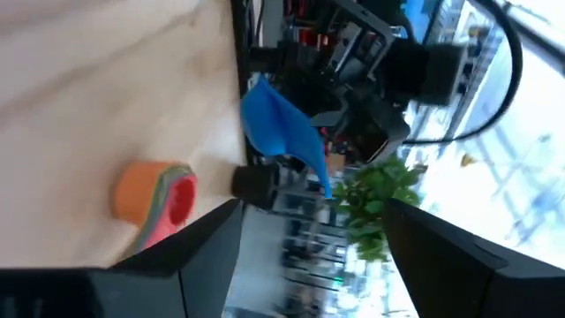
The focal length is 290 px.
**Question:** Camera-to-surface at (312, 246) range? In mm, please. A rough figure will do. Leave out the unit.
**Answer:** 4371

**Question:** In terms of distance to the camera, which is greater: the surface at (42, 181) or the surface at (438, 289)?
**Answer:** surface at (42, 181)

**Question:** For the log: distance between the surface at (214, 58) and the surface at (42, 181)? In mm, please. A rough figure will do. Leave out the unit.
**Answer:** 330

